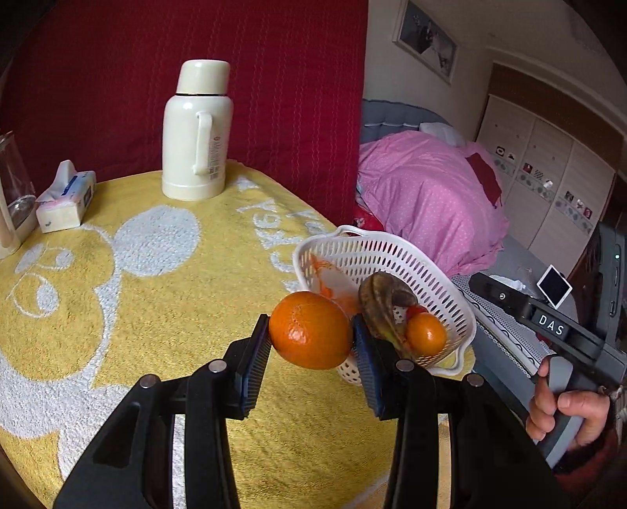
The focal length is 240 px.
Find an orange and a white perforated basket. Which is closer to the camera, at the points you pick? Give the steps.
Orange: pixel (310, 329), depth ≈ 10.0 cm
White perforated basket: pixel (368, 253), depth ≈ 28.2 cm
Depths: 10.0 < 28.2
Closer: orange
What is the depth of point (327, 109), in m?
0.97
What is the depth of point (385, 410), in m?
0.06
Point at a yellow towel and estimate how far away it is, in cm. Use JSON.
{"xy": [157, 281], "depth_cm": 22.9}
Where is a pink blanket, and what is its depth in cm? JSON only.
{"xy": [419, 184], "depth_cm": 102.9}
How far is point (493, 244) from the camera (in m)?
1.26
